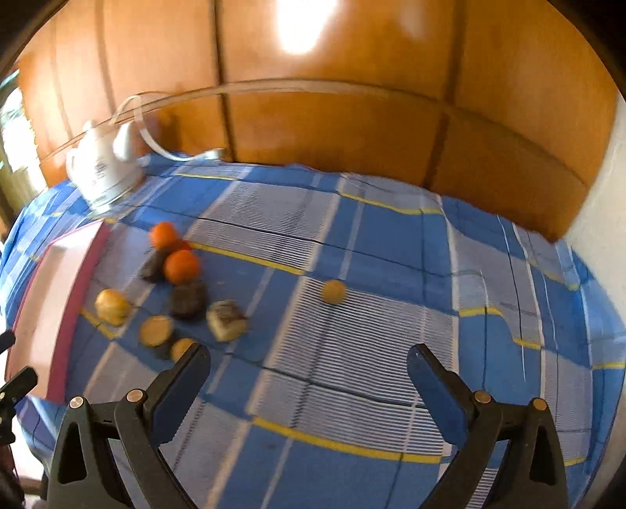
**Question:** What's the depth of the point at (396,385) in this frame? Reply in plain English.
**Answer:** The distance between the lens and the point at (396,385) is 7.2 inches.

**Question:** What's the depth of the point at (149,123) in this frame? Reply in plain English.
**Answer:** The distance between the lens and the point at (149,123) is 15.6 inches.

**Question:** What's the depth of the point at (477,320) in this frame? Reply in plain English.
**Answer:** The distance between the lens and the point at (477,320) is 8.0 inches.

**Question:** What's the depth of the point at (200,162) in this frame? Reply in plain English.
**Answer:** The distance between the lens and the point at (200,162) is 17.1 inches.

